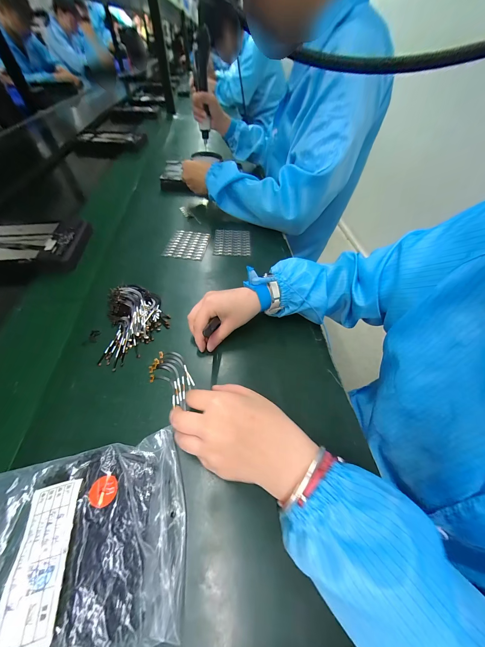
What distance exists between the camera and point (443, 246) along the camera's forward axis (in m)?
0.217

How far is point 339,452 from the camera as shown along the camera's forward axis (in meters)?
0.247

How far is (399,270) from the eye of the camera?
0.259 m

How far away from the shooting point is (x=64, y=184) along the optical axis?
4.308ft

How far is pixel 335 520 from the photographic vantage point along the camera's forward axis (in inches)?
5.82

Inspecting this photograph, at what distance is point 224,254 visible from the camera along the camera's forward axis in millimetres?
479

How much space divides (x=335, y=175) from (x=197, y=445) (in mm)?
508

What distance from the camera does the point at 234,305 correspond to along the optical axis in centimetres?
30.2

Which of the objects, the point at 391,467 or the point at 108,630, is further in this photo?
the point at 391,467

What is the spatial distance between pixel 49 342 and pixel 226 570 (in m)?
0.350

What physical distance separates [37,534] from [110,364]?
170 millimetres

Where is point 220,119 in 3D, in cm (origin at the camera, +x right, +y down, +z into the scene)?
(-6.3, -59.6, 64.4)

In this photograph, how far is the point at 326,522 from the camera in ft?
0.488

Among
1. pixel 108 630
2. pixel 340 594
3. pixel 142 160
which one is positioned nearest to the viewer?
pixel 340 594

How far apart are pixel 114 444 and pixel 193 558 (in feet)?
0.432

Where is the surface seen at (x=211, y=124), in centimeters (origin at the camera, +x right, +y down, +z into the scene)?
(-9.4, -59.2, 65.8)

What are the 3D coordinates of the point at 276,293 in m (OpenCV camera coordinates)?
(0.049, -0.043, 0.321)

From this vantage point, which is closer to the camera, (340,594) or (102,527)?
(340,594)

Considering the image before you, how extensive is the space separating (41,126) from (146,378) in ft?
5.253

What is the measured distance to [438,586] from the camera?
125 mm

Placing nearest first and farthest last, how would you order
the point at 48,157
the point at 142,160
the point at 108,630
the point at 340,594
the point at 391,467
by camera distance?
the point at 340,594 < the point at 108,630 < the point at 391,467 < the point at 142,160 < the point at 48,157

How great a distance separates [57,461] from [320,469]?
0.257 m

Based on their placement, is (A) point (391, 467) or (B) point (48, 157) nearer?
(A) point (391, 467)
